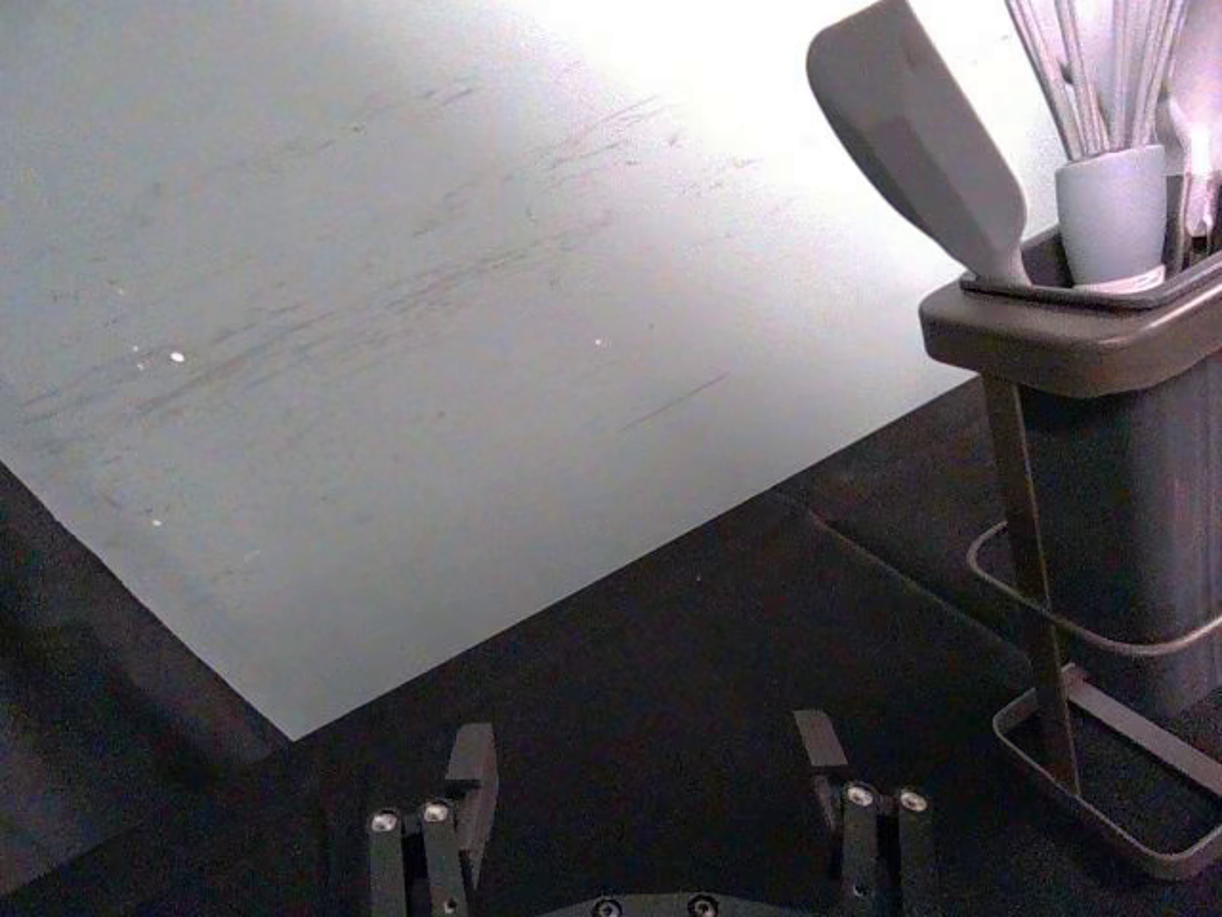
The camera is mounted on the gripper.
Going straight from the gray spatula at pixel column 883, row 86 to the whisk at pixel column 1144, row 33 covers 88 mm.
